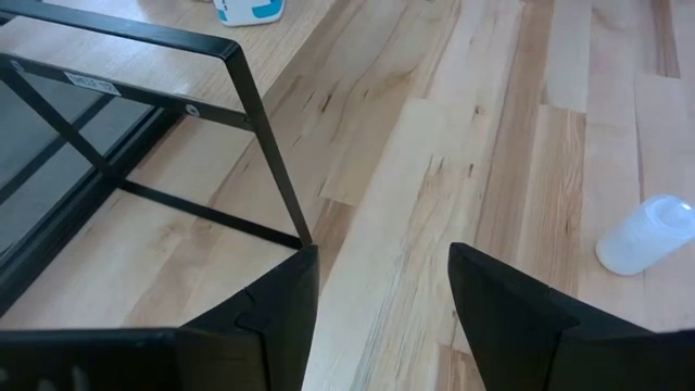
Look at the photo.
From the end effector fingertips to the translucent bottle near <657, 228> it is 0.207 m.
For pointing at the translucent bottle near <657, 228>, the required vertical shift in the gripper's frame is down.
